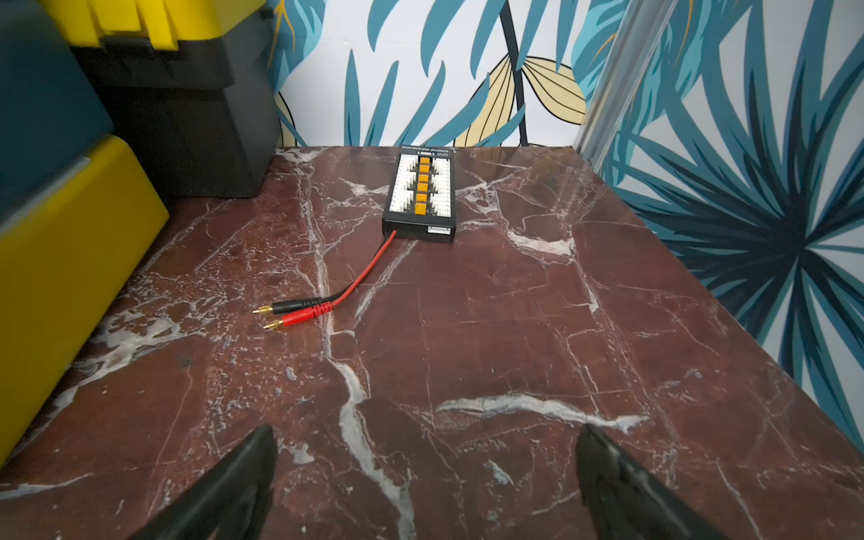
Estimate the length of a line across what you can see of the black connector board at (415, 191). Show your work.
True size ≈ 6.7 cm
Edge pixels: (389, 189), (454, 196)
Apparent size = √((454 − 389)² + (196 − 189)²) = 65 px
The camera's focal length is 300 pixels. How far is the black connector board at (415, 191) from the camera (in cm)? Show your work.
Distance from the camera = focal length × true size / apparent size = 300 × 6.7 / 65 = 30.9 cm
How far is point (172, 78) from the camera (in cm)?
21.3
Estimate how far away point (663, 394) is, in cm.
20.2
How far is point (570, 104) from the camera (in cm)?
43.7
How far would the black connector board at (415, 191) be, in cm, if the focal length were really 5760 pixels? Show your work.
Distance from the camera = focal length × true size / apparent size = 5760 × 6.7 / 65 = 593.7 cm
